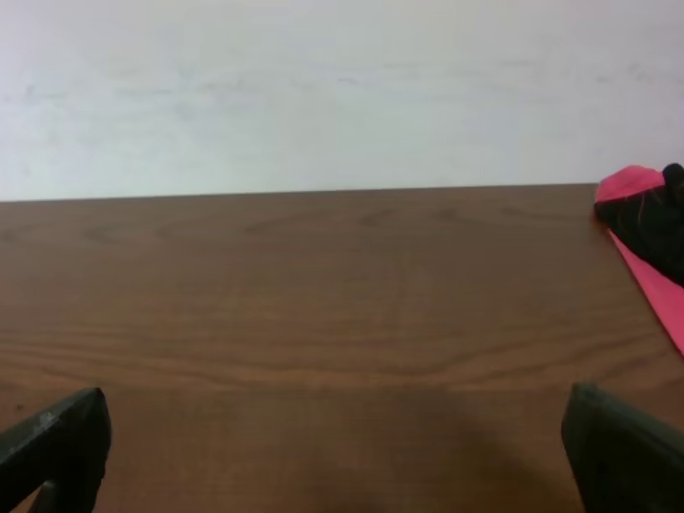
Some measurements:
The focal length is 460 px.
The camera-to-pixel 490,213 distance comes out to 54 centimetres.
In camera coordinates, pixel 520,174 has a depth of 58 centimetres.
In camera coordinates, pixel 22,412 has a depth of 31 centimetres.
